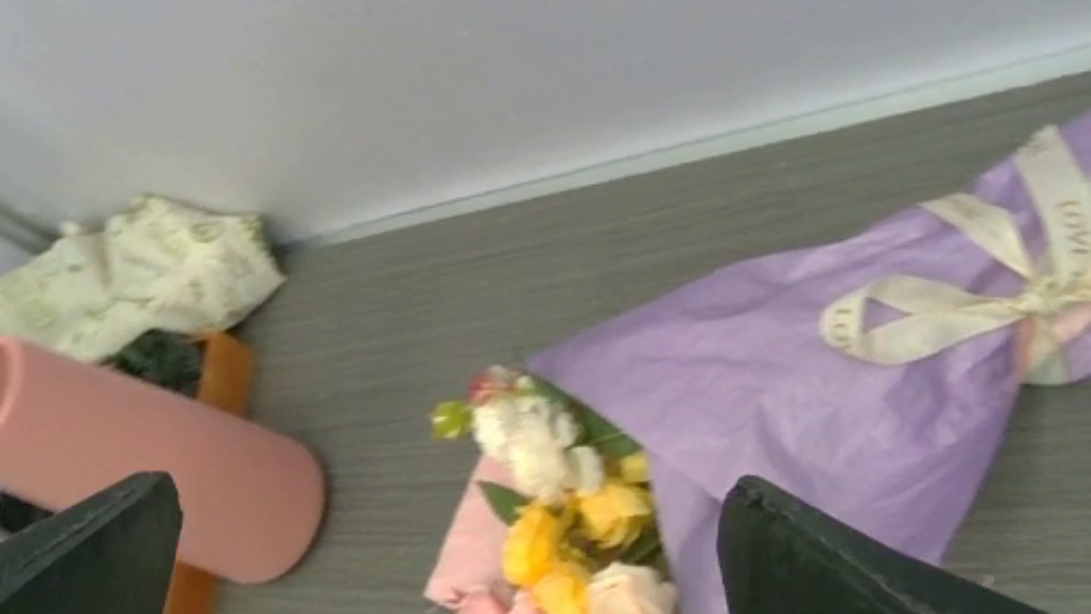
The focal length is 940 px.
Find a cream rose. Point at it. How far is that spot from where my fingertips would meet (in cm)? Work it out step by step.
Where the fingertips would meet: pixel (440, 492), depth ≈ 14.9 cm
Cream rose: pixel (627, 593), depth ≈ 46.3 cm
Forward = object depth − fingertip depth = 46.3 − 14.9 = 31.4 cm
Right of the fingertips ≈ 8.6 cm
Down from the fingertips ≈ 8.8 cm
Distance = √(forward² + right² + down²) = √(31.4² + 8.6² + 8.8²) = 33.7 cm
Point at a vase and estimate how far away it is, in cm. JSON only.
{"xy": [53, 426], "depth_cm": 57.6}
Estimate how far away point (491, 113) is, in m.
0.712
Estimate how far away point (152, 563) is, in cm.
13.9
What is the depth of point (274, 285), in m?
0.894
